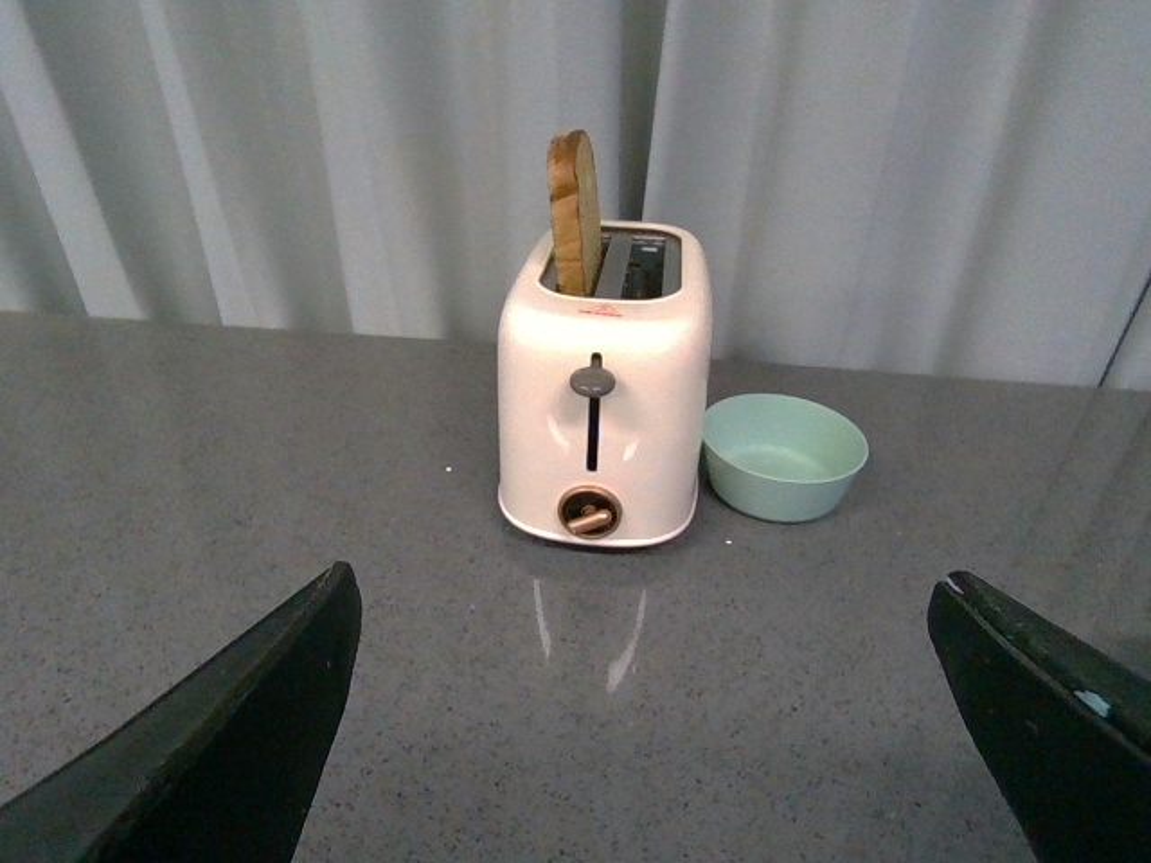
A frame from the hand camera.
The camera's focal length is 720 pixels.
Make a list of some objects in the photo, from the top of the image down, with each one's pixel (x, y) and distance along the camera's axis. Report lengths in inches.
- bread slice: [571, 164]; 16.5 in
- white toaster: [603, 396]; 15.7 in
- light green bowl: [774, 457]; 22.6 in

